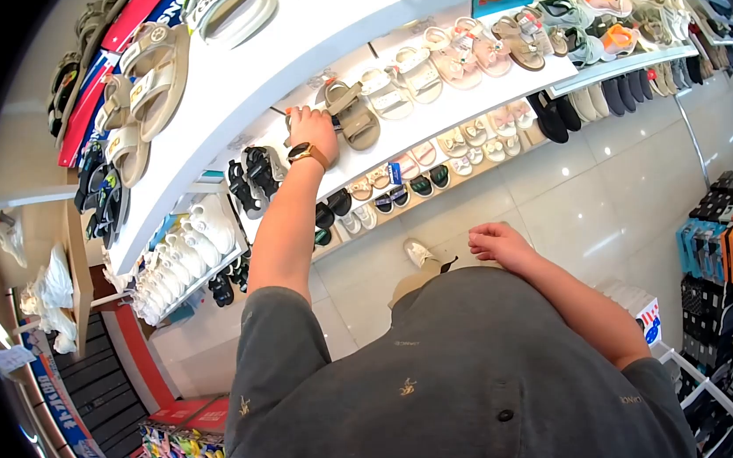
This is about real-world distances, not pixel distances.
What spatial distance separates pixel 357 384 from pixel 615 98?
1.505 meters

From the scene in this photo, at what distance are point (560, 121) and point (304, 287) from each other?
3.821 ft

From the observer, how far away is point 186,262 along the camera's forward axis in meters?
0.744

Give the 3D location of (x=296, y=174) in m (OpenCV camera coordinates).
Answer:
(-0.115, -0.090, 0.424)

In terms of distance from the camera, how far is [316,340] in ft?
0.942

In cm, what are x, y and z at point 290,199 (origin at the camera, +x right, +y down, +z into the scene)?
(-11.5, -4.5, 39.8)

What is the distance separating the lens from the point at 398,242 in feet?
4.903

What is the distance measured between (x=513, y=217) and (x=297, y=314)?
1.414 meters

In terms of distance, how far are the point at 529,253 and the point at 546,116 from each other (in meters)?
0.881

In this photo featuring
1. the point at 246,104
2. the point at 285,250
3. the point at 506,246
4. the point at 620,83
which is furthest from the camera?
the point at 620,83

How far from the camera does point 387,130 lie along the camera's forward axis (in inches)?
22.38

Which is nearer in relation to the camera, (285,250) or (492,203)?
(285,250)

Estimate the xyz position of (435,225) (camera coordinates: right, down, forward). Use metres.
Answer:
(0.374, -0.019, 1.444)

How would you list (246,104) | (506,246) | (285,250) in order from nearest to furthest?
(246,104) → (285,250) → (506,246)

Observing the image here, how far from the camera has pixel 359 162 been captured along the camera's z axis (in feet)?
1.954

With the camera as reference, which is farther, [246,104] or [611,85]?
[611,85]

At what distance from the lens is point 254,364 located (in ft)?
0.740

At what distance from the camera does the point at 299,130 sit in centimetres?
50.0

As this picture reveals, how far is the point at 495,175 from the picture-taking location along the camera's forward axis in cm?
130.5

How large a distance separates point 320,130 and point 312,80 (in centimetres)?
16.8

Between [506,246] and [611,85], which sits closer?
[506,246]

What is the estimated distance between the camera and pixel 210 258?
0.730 metres

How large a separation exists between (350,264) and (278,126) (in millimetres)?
1032
